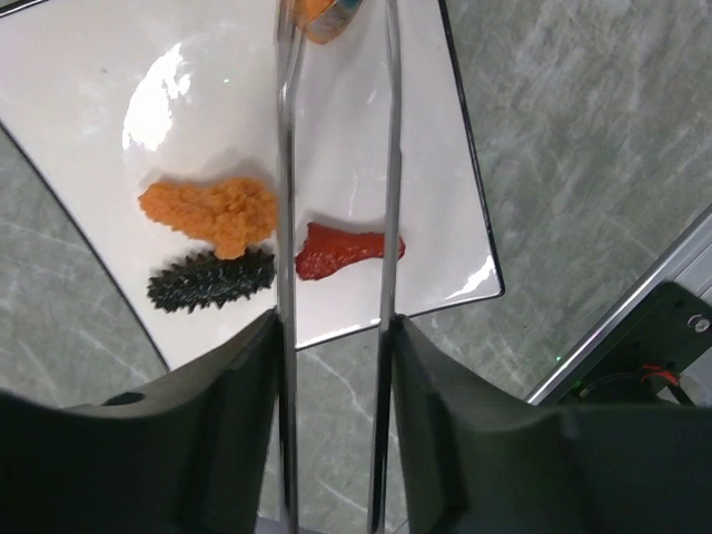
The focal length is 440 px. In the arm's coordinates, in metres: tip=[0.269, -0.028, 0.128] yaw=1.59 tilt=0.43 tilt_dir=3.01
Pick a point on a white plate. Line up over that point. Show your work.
White plate: at (122, 94)
Going straight down, the gripper lands at: (333, 216)
Gap right in the image ≈ -0.100 m
Gap up in the image ≈ 0.066 m
Image right, in the arm's axes = (cos(yaw), sin(yaw)) = (cos(1.59), sin(1.59)) = (-0.019, 1.000)
Image up, in the arm's axes = (-sin(yaw), cos(yaw)) = (-1.000, -0.019)
Move = gap right · image right + gap up · image up = -0.100 · (-0.019, 1.000) + 0.066 · (-1.000, -0.019) = (-0.064, -0.101) m
New position = tip + move = (0.269, -0.028) + (-0.064, -0.101) = (0.205, -0.129) m
Length of the move = √((-0.064)² + (-0.101)²) = 0.120 m
Lined up before moving (within 0.02 m)? 0.120 ≥ 0.02, so no
